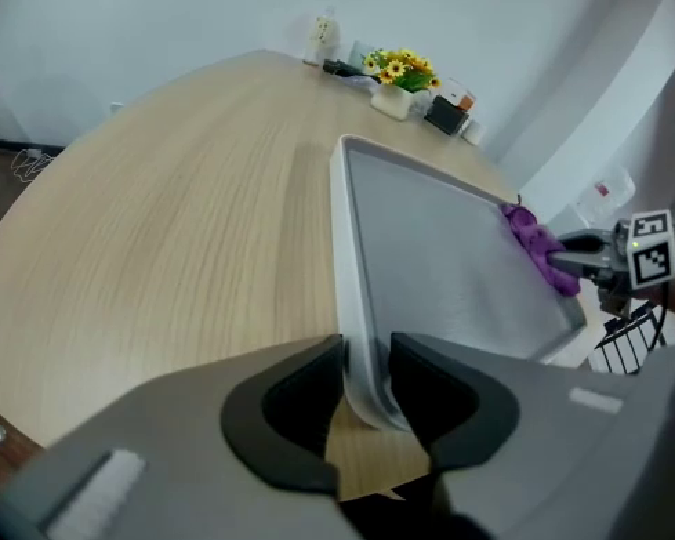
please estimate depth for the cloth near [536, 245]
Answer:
Maybe 0.237 metres.
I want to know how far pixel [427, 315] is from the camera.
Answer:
I'd say 0.135 metres.
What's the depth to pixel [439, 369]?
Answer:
Its depth is about 0.066 metres.
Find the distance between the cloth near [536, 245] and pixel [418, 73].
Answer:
I'd say 0.457 metres.
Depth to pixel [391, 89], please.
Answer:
About 0.368 metres from the camera.
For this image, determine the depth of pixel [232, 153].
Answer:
Approximately 0.176 metres.
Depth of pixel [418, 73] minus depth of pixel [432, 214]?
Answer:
by 0.144 metres
